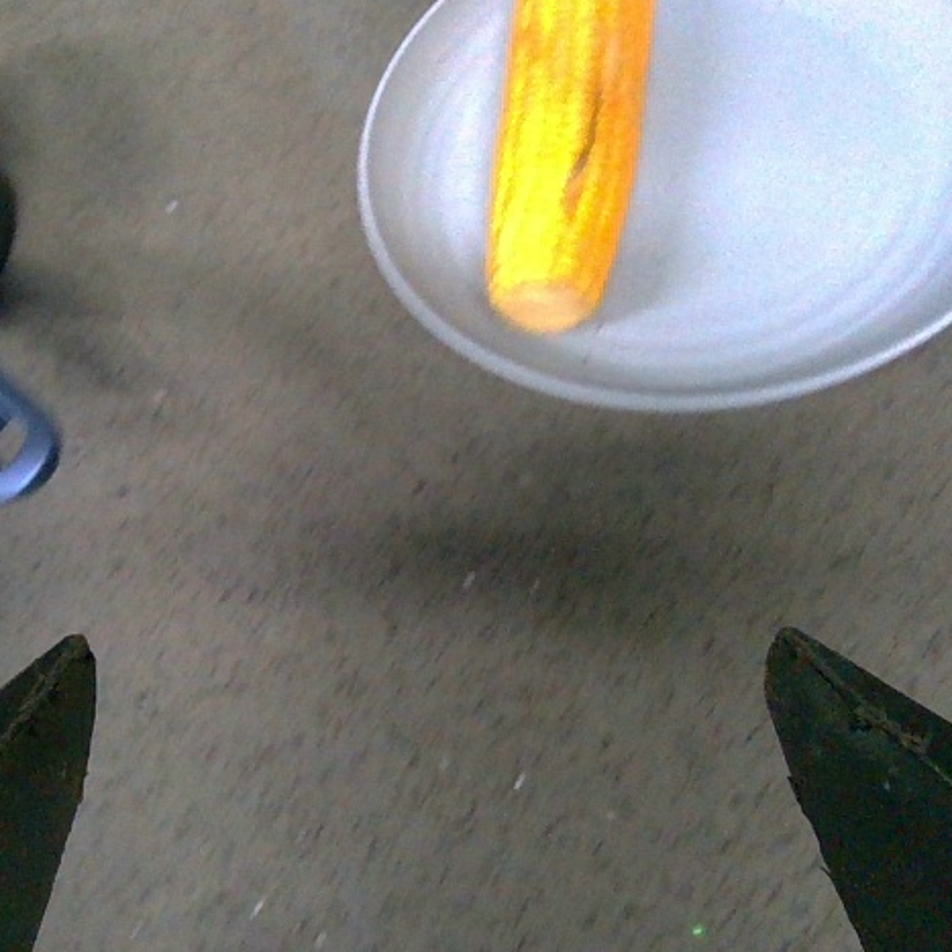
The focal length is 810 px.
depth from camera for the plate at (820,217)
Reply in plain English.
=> The plate at (820,217) sits about 27.0 cm away.
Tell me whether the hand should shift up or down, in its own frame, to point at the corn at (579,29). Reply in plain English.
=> Move up.
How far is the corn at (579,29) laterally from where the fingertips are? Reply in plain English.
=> About 6.4 cm right.
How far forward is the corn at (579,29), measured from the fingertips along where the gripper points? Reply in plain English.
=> Something like 23.1 cm.
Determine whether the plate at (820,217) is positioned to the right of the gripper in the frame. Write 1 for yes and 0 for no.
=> 1
